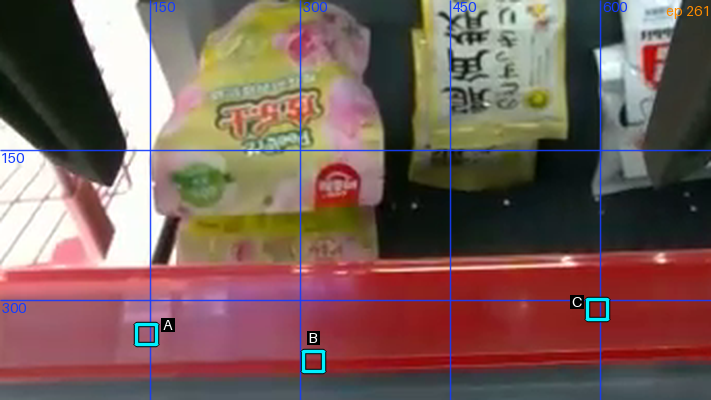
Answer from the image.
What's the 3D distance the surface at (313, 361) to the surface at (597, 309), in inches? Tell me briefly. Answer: They're about 3.9 inches apart.
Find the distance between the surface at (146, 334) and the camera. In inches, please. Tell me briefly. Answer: Maybe 9.8 inches.
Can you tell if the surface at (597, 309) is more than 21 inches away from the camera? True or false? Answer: false
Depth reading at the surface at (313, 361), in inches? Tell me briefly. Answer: It's 9.4 inches away.
